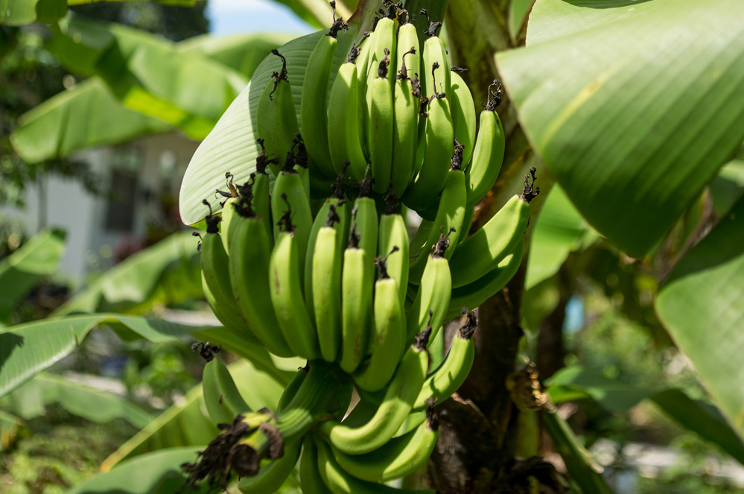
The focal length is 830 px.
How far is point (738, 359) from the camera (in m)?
0.974
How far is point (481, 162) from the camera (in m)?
1.020
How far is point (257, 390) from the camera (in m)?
1.590
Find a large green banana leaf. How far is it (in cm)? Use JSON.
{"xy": [111, 114], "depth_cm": 217.4}
